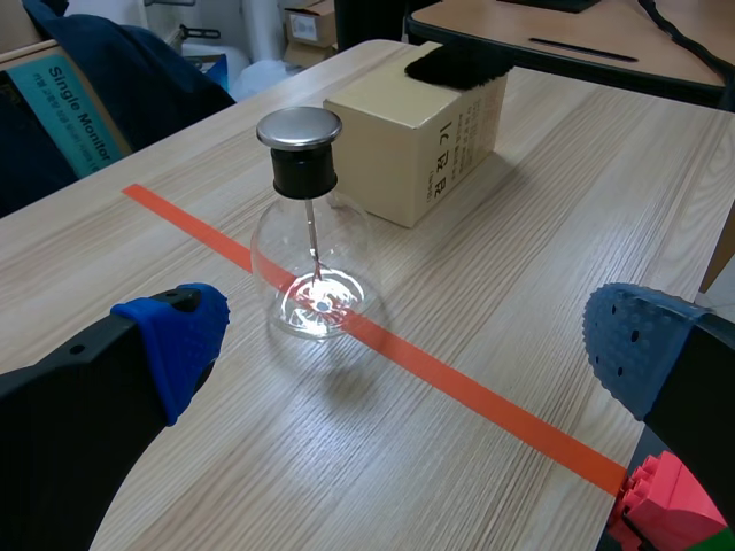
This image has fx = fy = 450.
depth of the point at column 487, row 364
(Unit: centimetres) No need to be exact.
32 centimetres
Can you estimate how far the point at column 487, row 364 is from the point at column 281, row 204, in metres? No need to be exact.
0.18 metres
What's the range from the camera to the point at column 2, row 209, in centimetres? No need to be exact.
50 centimetres
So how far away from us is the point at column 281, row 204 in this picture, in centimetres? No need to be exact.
29 centimetres
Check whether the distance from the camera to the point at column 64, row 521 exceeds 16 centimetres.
No
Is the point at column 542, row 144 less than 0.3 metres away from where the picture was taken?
No
